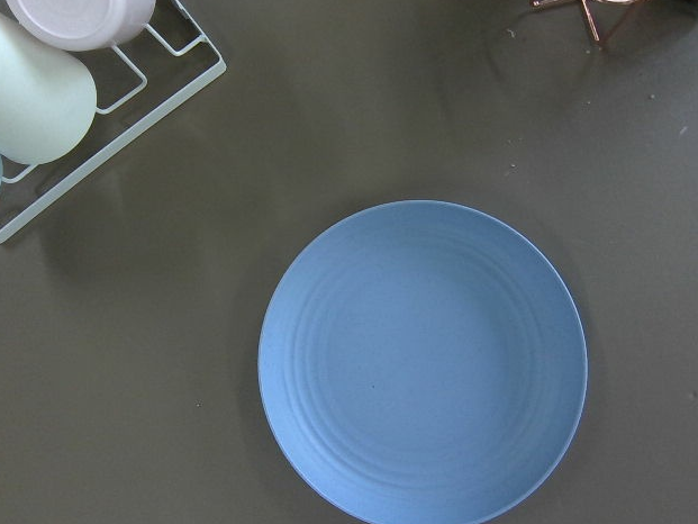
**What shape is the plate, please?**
Round

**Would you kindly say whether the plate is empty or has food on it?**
It is empty.

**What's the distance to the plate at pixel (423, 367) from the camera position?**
Roughly 38.3 centimeters from the viewpoint.

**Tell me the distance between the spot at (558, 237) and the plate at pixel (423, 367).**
About 14.0 centimeters, straight-line.

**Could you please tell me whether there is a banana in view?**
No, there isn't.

